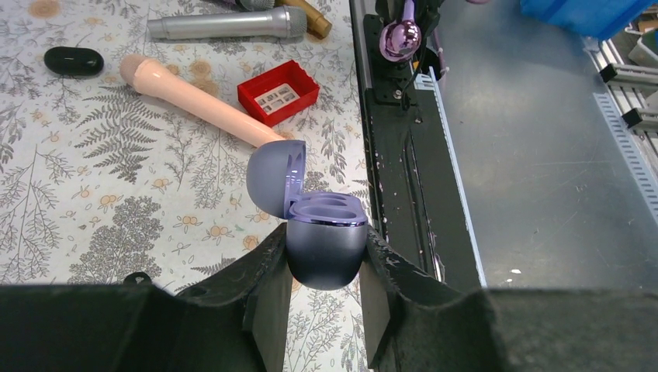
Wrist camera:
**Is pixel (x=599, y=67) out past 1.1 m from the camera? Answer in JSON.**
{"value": false}

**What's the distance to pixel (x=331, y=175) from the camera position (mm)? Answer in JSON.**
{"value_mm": 459}

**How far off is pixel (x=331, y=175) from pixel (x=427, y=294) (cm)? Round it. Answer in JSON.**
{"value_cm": 39}

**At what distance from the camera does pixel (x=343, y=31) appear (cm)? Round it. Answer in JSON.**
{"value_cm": 59}

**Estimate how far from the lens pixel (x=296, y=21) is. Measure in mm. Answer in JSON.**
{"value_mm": 521}

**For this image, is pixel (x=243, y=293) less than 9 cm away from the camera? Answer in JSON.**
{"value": true}

